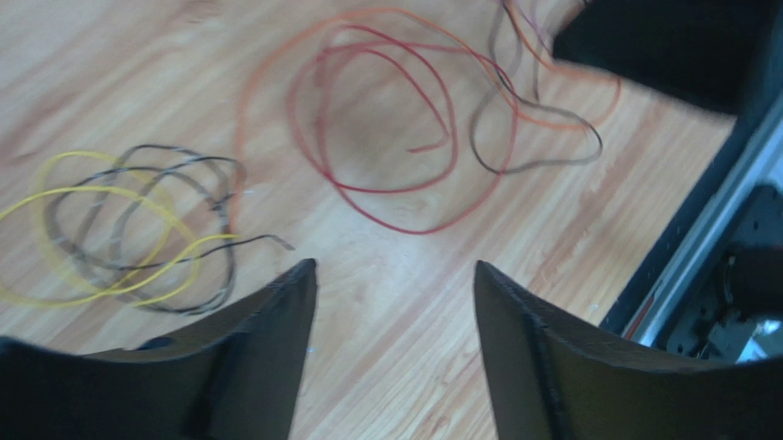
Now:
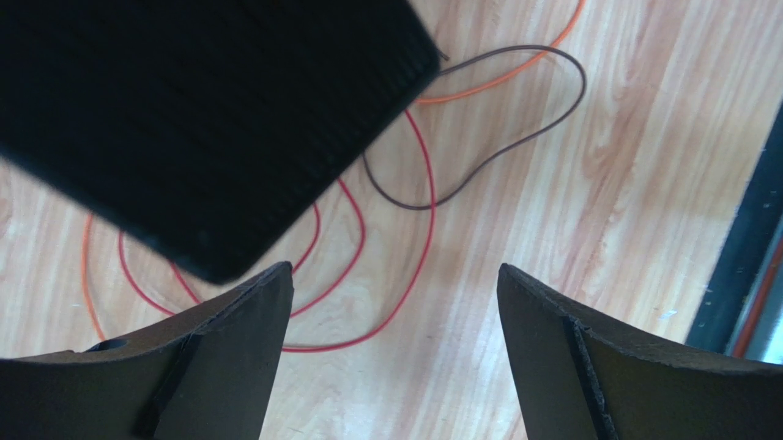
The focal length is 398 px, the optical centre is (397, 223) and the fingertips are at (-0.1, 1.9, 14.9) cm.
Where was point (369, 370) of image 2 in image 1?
[413, 257]
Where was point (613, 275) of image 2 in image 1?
[575, 267]
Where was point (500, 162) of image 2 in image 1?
[541, 170]
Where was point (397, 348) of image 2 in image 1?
[438, 250]
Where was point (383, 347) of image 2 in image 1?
[429, 245]
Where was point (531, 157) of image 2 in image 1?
[557, 175]
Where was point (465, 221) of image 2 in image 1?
[511, 192]
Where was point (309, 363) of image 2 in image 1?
[374, 232]
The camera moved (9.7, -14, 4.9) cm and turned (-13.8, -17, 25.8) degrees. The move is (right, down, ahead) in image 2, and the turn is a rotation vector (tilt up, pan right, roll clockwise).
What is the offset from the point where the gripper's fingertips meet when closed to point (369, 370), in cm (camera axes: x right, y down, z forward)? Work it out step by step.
In image 1: (413, 257)
Lens distortion: small
Corrected for the turn = (413, 257) rotated by (13.8, 17, -25.8) degrees = (526, 123)
Disparity in y = 123 - 370 = -247 px
Pixels from centre = 123 - 223 = -100 px
Depth = (focal length × move down - pixels from centre × move ahead) / disparity = (398 × (-14) - (-100) × 4.9) / (-247) = (-5572 - (-490)) / (-247) = -5082 / (-247) = 20.6 cm
Right of the camera = (x - centre x) × depth / focal length = (369 - 397) × 20.6 / 398 = -1.4 cm
Down from the camera = (y - centre y) × depth / focal length = (370 - 223) × 20.6 / 398 = 7.6 cm
Offset = (right, down, depth) - fingertips = (-1.4, 7.6, 20.6) - (-0.1, 1.9, 14.9) = (-1.3, 5.7, 5.7) cm
Is that point where the fingertips would close? no
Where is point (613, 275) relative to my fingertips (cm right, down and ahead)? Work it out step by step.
In image 1: (575, 267)
Lens distortion: small
Corrected for the turn = (575, 267) rotated by (13.8, 17, -25.8) degrees = (727, 39)
Disparity in y = 39 - 275 = -236 px
Pixels from centre = 39 - 223 = -184 px
Depth = (focal length × move down - pixels from centre × move ahead) / disparity = (398 × (-14) - (-184) × 4.9) / (-236) = (-5572 - (-901.6)) / (-236) = -4670.4 / (-236) = 19.8 cm
Right of the camera ≈ 10.9 cm
Down from the camera ≈ 2.6 cm
Offset = (right, down, depth) - fingertips = (10.9, 2.6, 19.8) - (-0.1, 1.9, 14.9) = (11.0, 0.7, 4.9) cm
Is that point where the fingertips would close? no
